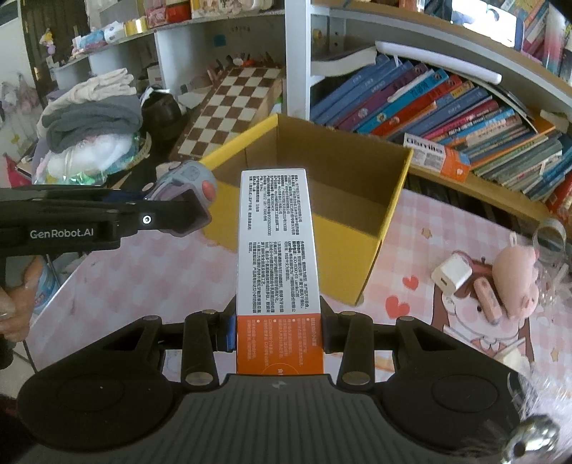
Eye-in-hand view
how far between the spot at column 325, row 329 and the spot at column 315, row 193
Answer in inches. around 14.9 inches
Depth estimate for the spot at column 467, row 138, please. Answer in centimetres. around 41.4 centimetres
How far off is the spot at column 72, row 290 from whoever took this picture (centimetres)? around 32.3 centimetres
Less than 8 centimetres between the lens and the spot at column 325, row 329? no
